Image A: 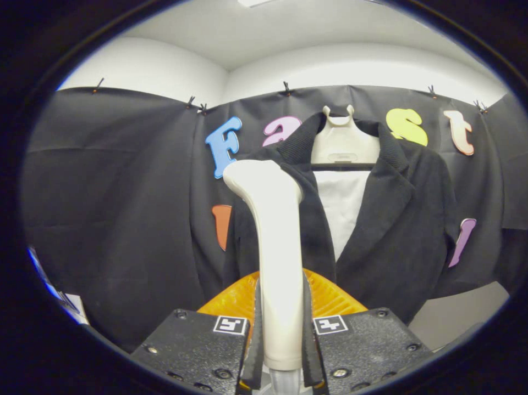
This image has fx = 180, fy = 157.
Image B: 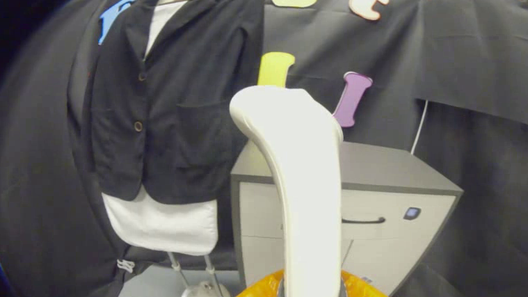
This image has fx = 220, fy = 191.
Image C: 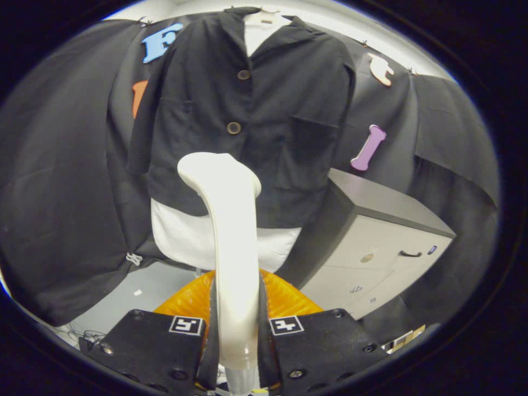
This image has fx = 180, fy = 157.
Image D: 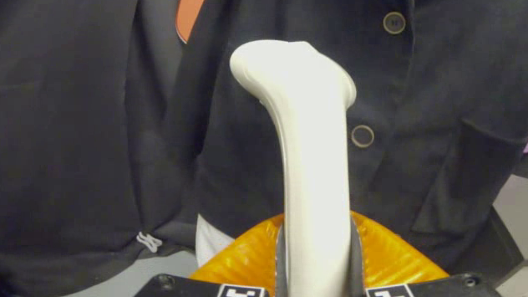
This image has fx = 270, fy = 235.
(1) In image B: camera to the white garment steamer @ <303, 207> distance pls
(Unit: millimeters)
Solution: 111 millimeters
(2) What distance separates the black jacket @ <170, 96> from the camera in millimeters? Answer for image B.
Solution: 443 millimeters
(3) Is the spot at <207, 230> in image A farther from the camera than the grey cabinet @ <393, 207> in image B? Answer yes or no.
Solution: yes
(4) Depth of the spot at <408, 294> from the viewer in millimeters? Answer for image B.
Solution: 767 millimeters
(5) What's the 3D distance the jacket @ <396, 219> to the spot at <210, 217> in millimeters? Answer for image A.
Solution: 868 millimeters
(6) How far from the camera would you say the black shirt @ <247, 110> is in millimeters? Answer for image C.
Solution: 261 millimeters
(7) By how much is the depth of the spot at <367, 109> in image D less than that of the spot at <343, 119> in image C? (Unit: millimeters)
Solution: 103 millimeters
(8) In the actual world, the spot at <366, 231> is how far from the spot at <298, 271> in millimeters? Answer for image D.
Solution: 39 millimeters
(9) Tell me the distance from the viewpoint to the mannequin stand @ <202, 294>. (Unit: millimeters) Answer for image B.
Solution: 854 millimeters
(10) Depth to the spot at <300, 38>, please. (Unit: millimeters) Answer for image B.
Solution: 832 millimeters
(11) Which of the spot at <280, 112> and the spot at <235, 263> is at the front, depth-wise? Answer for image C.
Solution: the spot at <235, 263>
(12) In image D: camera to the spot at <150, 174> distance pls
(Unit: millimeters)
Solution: 1037 millimeters
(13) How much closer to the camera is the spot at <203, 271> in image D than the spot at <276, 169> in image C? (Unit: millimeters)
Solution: 221 millimeters
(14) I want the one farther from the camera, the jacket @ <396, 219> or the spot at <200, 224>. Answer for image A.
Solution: the spot at <200, 224>
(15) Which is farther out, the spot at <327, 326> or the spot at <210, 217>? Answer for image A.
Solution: the spot at <210, 217>
